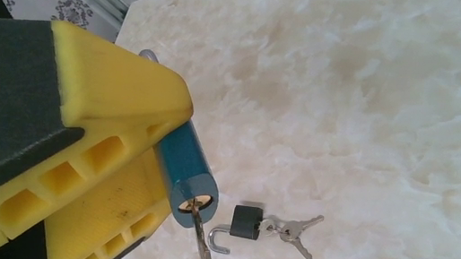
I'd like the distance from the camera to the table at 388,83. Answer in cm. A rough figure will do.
32 centimetres
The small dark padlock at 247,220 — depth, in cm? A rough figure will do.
35 centimetres
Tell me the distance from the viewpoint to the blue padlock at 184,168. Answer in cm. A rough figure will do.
10 centimetres
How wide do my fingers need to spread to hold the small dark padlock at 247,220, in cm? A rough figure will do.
3 centimetres
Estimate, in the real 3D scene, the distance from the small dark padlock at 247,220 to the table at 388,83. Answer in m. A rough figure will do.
0.18 metres
